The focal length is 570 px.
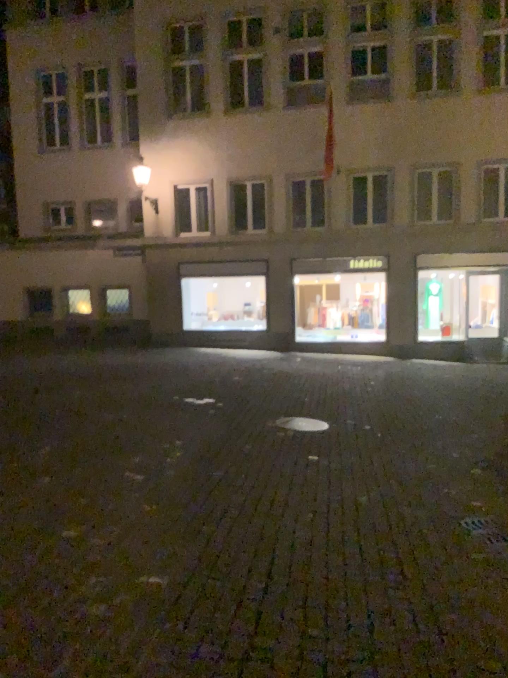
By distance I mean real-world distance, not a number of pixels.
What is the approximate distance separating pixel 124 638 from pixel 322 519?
6.56 ft

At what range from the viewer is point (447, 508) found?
15.2 ft

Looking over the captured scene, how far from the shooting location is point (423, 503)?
4.74m

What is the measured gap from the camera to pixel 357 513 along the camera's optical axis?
446 cm

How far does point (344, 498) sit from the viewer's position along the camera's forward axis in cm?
483

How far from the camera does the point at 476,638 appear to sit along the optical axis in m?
2.78

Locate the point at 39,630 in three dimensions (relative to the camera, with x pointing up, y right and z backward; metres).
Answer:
(-1.43, -1.02, -2.71)

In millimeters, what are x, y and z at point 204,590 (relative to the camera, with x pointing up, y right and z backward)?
(-1444, -274, -3162)

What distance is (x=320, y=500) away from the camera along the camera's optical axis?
4.75m

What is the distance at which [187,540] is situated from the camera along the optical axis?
3826 mm

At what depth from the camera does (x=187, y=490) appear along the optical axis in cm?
488

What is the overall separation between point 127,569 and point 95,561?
8.9 inches

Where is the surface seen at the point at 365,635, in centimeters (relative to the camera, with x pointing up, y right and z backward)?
(-149, 55, -278)

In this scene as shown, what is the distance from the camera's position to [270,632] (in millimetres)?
2785
